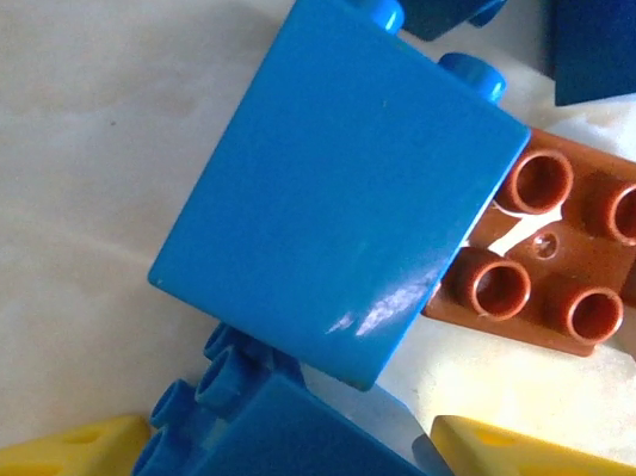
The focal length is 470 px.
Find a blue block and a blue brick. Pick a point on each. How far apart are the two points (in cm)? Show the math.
Blue block: at (359, 160), depth ≈ 5.5 cm
Blue brick: at (611, 44), depth ≈ 7.0 cm
Offset in the image plane ≈ 4.5 cm
Depth offset = 7.0 − 5.5 = 1.5 cm
Total distance = √(offset in the image plane² + depth offset²) = √(4.5² + 1.5²) = 4.7 cm
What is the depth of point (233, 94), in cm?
8.1
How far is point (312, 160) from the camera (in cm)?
5.5
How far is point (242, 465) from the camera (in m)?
0.06
